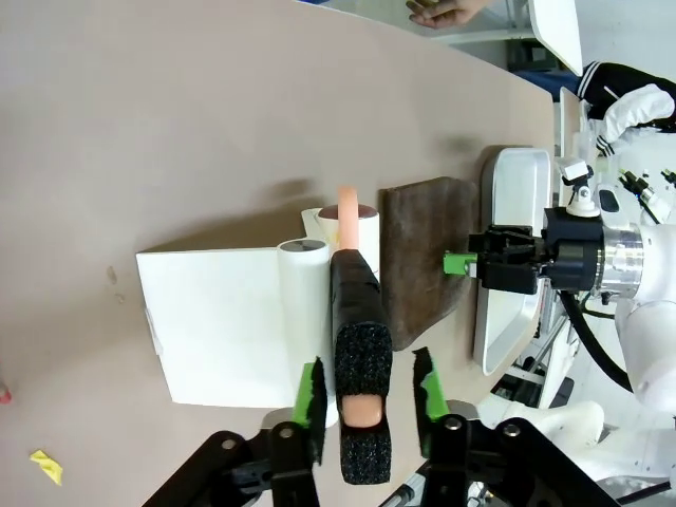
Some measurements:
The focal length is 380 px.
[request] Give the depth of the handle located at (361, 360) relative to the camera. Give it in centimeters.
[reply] It's about 12.3 centimeters away.
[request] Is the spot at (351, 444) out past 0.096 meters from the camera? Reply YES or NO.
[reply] YES.
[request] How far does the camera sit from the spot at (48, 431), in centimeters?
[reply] Depth: 16.6 centimeters.
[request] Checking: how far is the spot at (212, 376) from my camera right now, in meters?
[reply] Depth: 0.217 meters.
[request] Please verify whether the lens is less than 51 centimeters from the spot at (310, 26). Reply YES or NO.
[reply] YES.
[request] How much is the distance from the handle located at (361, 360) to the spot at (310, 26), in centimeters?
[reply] About 24.7 centimeters apart.
